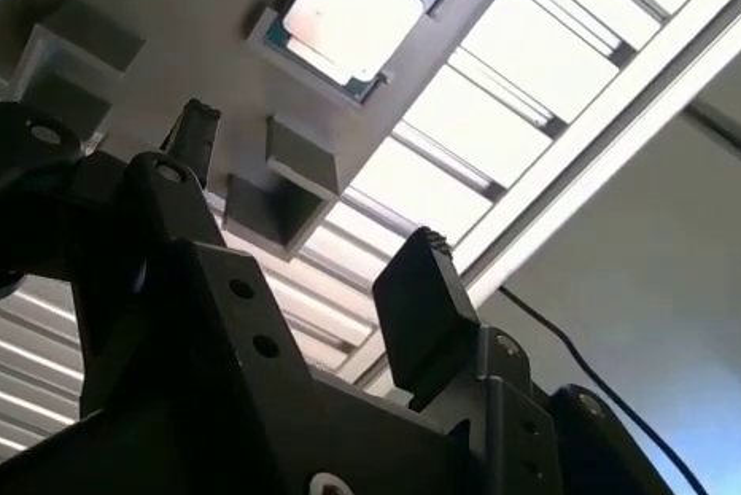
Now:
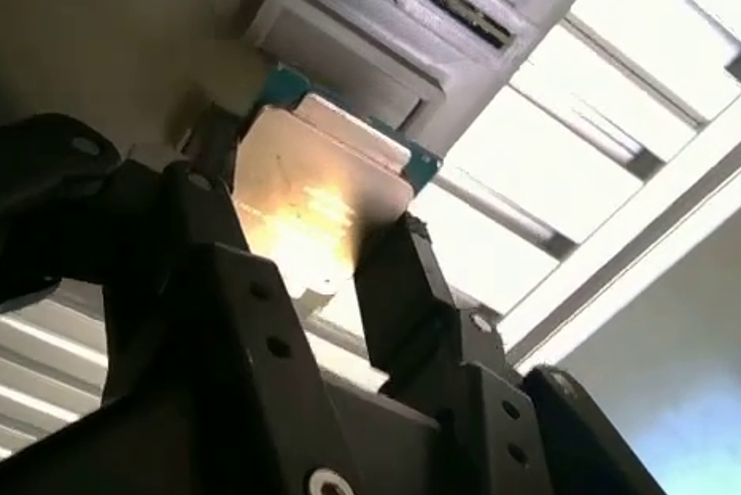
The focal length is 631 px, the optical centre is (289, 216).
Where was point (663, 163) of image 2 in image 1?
[636, 52]
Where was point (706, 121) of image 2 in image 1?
[669, 16]
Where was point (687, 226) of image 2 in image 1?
[656, 109]
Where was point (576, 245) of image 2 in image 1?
[567, 126]
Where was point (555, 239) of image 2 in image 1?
[550, 121]
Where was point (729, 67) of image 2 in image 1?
out of view
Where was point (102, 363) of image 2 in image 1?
hidden
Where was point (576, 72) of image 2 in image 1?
out of view
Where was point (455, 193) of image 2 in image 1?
[469, 77]
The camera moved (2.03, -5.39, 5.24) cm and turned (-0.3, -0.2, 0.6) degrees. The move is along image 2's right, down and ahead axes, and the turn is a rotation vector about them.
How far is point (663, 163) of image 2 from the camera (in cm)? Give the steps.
In image 1: (636, 52)
Lens distortion: small
Corrected for the turn = (636, 52) rotated by (0.3, 0.2, -0.6) degrees = (638, 44)
Disparity in y = 44 − 163 = -119 px
Pixels from centre = 44 − 216 = -172 px
Depth = (focal length × move down − pixels from centre × move ahead) ÷ disparity = (631 × (-5.39) − (-172) × 5.24) ÷ (-119) = (-3401.09 − (-901.28)) ÷ (-119) = -2499.81 ÷ (-119) = 21.0 cm
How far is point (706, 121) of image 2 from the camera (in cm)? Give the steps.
In image 1: (669, 16)
Lens distortion: small
Corrected for the turn = (669, 16) rotated by (0.3, 0.2, -0.6) degrees = (671, 8)
Disparity in y = 8 − 121 = -113 px
Pixels from centre = 8 − 216 = -208 px
Depth = (focal length × move down − pixels from centre × move ahead) ÷ disparity = (631 × (-5.39) − (-208) × 5.24) ÷ (-113) = (-3401.09 − (-1089.92)) ÷ (-113) = -2311.17 ÷ (-113) = 20.5 cm
